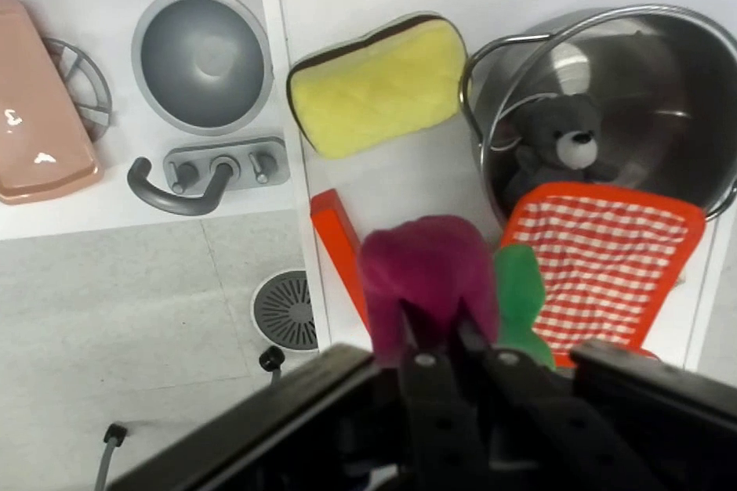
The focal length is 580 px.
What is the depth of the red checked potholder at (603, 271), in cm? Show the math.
Real size ≈ 8.8 cm
Endpoints: (510, 220), (662, 304)
Apparent size = √((662 - 510)² + (304 - 220)²) = 174 px
Distance from the camera = focal length · real size / apparent size = 580 · 8.8 / 174 = 29.3 cm
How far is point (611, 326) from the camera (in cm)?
29.0
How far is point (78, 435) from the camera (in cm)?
161.6
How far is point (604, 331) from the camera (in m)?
0.292
